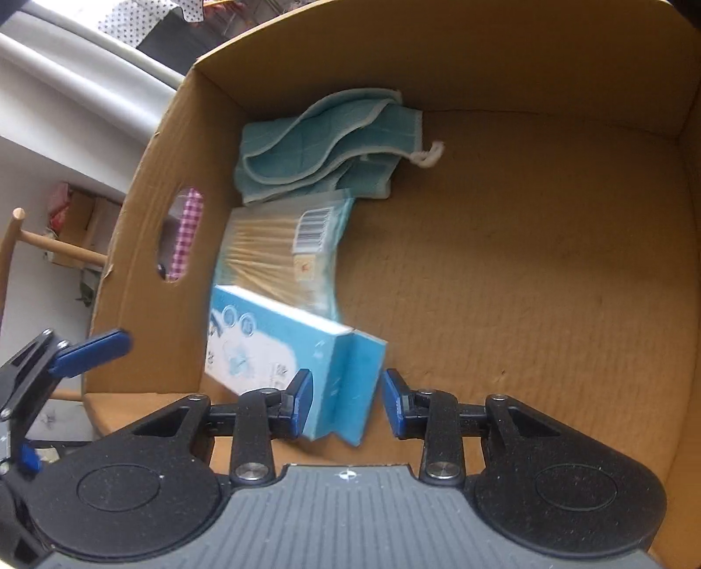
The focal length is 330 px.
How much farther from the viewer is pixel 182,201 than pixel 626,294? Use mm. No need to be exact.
Looks like 85 mm.
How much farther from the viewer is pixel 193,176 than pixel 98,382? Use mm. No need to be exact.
Looks like 45 mm.
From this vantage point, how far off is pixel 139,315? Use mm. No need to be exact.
Pixel 139,315 sits about 201 mm away.
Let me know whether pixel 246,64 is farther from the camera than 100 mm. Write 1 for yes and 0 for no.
1
